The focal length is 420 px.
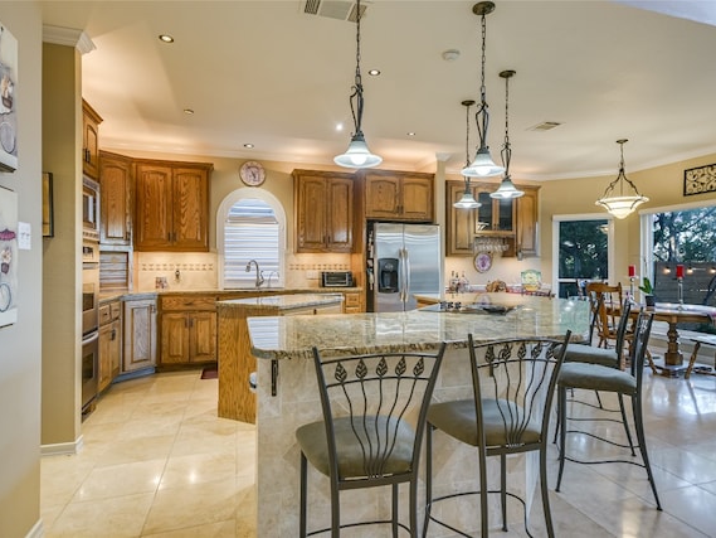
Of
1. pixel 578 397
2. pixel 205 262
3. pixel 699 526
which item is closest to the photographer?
pixel 699 526

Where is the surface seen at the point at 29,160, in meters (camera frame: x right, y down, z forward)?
(-1.44, -0.47, 1.90)

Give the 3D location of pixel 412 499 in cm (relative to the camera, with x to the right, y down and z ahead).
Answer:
(19, 78, 142)

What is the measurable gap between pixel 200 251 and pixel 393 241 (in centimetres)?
244

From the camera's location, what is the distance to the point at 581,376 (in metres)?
2.34

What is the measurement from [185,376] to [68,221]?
96.5 inches

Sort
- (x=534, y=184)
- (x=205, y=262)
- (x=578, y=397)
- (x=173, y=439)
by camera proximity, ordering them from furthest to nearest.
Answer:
(x=534, y=184) → (x=205, y=262) → (x=578, y=397) → (x=173, y=439)

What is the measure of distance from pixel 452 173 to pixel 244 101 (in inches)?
141

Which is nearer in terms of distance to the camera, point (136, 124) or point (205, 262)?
point (136, 124)

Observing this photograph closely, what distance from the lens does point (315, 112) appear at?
4197 mm

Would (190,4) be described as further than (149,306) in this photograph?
No

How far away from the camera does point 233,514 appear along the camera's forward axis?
2129mm

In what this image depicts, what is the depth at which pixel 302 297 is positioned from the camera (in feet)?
12.8

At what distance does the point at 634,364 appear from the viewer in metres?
2.70

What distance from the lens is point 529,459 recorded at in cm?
208

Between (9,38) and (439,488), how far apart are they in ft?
8.47

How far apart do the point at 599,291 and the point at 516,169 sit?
2.68 metres

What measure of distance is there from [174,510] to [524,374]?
1.89m

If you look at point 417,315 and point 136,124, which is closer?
point 417,315

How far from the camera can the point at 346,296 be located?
549 centimetres

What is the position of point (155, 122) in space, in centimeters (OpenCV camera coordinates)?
(-217, -157, 458)

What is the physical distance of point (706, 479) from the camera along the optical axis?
235cm

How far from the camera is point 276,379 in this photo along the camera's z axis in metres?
1.69
